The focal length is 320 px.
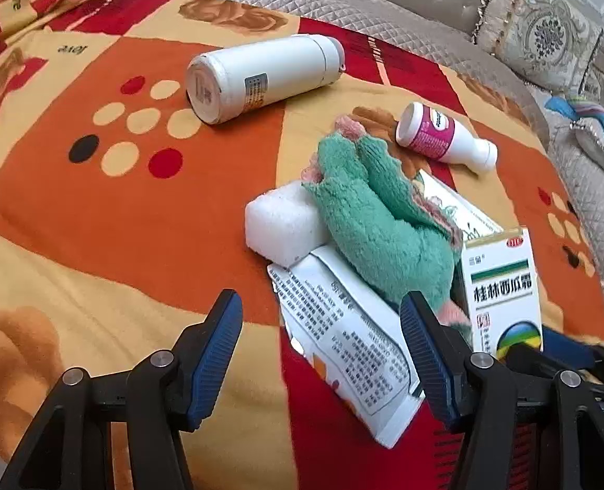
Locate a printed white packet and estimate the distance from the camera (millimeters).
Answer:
(351, 339), 169 millimeters

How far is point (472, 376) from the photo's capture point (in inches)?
2.82

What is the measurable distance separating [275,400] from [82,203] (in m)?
0.19

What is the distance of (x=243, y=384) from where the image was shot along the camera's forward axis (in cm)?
16.6

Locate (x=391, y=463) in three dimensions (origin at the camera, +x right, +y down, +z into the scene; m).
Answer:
(0.050, 0.131, 0.155)

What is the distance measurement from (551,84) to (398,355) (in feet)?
5.64

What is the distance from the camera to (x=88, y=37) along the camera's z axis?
319 mm

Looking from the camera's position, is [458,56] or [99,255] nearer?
[99,255]

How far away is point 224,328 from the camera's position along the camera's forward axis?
0.10 m

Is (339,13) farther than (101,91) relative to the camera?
Yes

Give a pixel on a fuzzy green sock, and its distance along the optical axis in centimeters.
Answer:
(377, 212), 16.9 centimeters

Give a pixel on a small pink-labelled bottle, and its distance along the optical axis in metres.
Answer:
(445, 140), 0.282 metres

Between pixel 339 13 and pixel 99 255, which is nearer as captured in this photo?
pixel 99 255

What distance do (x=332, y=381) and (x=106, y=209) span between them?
18.9cm

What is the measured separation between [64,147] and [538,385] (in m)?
0.34

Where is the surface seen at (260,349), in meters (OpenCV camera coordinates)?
(-0.025, 0.061, 0.180)

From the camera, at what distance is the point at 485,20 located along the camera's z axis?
103.8 cm

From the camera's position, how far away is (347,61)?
0.40 m

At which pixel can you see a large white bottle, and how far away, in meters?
(269,75), 0.251 meters

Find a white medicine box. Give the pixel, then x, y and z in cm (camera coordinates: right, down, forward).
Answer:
(506, 286), at (12.4, 2.8, 16.7)

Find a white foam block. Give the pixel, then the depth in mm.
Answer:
(281, 222), 180 mm

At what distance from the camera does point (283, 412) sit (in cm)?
16.2

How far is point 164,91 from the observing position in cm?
28.1
